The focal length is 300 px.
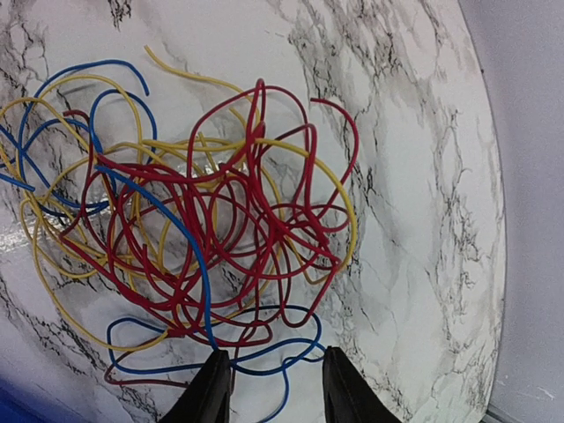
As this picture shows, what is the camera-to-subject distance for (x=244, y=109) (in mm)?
158

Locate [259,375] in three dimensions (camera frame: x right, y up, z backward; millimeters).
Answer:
(-9, -105, -173)

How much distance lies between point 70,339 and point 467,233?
0.314 m

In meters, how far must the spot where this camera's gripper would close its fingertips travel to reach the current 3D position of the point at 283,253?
0.081

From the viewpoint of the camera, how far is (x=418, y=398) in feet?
0.786

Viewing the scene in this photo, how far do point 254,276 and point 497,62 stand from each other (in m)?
0.336

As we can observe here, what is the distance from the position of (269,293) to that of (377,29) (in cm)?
19.8

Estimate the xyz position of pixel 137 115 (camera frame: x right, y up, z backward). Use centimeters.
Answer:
(-6.7, 4.6, -13.5)

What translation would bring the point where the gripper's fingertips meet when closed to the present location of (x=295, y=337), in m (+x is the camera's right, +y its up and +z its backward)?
(0.012, -0.029, -0.086)

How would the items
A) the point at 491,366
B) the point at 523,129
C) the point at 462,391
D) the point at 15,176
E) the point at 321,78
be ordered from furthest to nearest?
the point at 491,366
the point at 462,391
the point at 523,129
the point at 321,78
the point at 15,176

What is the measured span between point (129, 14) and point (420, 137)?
0.212 metres

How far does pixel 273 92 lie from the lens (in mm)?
164

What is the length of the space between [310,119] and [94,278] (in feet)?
0.489

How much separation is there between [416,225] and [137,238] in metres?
0.189

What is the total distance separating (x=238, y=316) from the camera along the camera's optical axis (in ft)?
0.540

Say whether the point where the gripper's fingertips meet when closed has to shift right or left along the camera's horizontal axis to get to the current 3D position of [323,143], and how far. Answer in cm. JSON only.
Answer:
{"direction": "right", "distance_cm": 2.8}

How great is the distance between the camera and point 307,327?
7.19 inches

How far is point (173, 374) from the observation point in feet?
0.500

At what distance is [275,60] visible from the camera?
16.2cm

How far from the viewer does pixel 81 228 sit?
0.427ft

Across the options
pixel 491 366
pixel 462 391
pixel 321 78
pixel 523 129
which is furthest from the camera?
pixel 491 366

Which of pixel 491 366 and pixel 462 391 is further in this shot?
pixel 491 366

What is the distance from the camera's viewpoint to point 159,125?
14.2cm

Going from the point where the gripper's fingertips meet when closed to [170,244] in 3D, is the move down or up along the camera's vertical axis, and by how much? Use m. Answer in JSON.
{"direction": "up", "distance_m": 0.034}

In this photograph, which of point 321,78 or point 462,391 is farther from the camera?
point 462,391

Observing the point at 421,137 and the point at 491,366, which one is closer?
the point at 421,137

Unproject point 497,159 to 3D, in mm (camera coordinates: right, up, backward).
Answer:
(235, 52, -258)
